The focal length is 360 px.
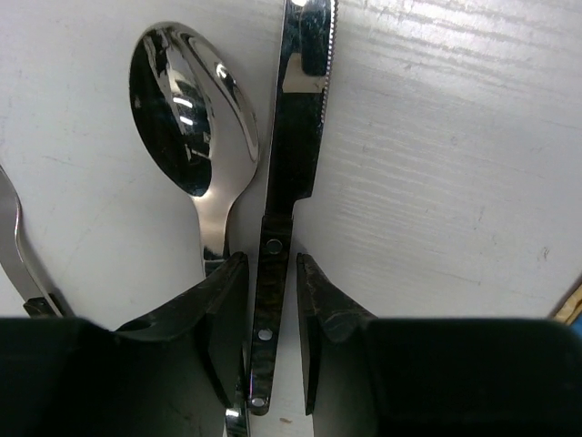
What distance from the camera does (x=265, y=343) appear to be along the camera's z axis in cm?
16.4

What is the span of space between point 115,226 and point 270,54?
95mm

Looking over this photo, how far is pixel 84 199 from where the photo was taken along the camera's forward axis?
5.80 inches

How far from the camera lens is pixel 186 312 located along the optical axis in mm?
85

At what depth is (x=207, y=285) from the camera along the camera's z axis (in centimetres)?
10.6

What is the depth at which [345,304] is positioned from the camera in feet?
0.298

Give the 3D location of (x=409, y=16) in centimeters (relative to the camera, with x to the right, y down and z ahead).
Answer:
(3.8, -6.3, 10.8)

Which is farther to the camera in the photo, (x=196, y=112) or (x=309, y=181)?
(x=309, y=181)

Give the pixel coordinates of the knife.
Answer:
(296, 119)

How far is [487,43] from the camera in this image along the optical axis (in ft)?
0.357

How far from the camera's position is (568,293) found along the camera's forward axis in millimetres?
145

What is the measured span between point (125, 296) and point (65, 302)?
0.106ft

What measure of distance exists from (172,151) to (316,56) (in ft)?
0.174

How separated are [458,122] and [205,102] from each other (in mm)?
84

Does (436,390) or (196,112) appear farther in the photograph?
(196,112)

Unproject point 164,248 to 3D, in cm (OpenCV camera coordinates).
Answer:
(-5.2, 1.1, 15.4)

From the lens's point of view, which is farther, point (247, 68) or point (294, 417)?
point (294, 417)

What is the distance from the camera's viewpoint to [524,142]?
0.396 ft
